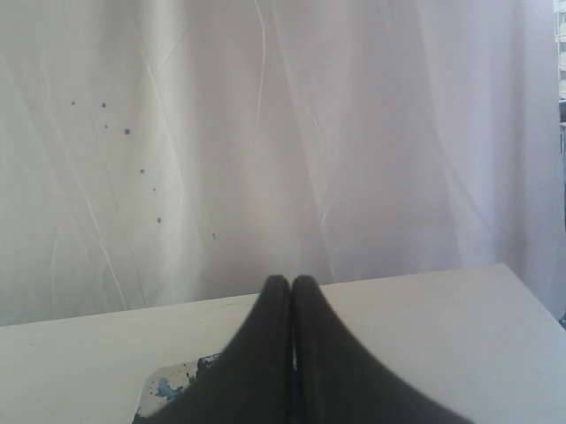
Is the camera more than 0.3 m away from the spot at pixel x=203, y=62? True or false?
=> true
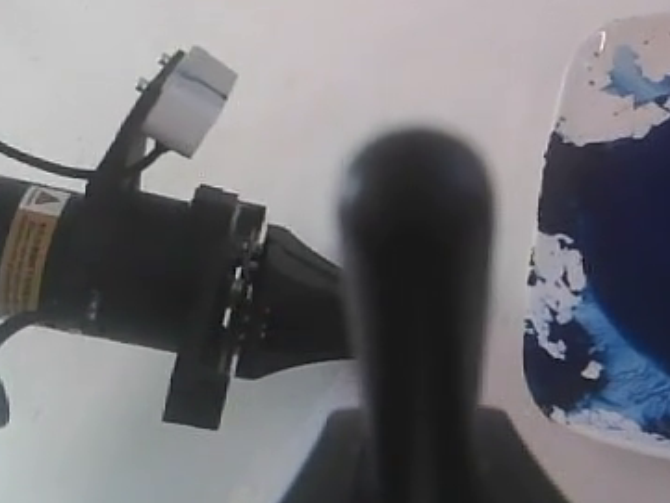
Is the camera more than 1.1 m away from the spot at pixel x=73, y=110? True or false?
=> false
